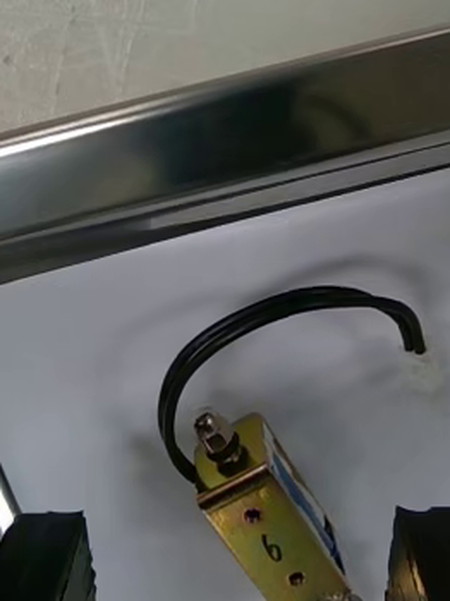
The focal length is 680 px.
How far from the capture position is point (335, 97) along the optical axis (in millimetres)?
77

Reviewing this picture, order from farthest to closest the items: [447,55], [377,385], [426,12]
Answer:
[377,385] → [426,12] → [447,55]

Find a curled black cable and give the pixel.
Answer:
[217, 342]

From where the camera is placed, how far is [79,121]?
0.08 m

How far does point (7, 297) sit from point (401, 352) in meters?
0.07

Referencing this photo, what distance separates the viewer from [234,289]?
0.380 ft

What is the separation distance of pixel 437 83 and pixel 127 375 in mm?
72

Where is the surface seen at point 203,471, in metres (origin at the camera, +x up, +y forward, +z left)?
(-0.028, 0.117, 0.003)

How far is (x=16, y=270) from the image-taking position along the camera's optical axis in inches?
4.36

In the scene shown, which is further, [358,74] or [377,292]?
[377,292]

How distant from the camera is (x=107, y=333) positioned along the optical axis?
0.12 metres

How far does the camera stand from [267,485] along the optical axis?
0.367 feet

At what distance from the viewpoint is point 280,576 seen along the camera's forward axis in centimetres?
11.8

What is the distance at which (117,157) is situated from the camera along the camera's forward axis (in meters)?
0.08

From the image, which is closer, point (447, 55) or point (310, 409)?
point (447, 55)

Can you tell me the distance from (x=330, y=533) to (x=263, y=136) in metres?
0.08

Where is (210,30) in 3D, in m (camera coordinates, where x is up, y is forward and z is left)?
(0.043, 0.102, 0.002)

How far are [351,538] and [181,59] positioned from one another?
3.73 inches
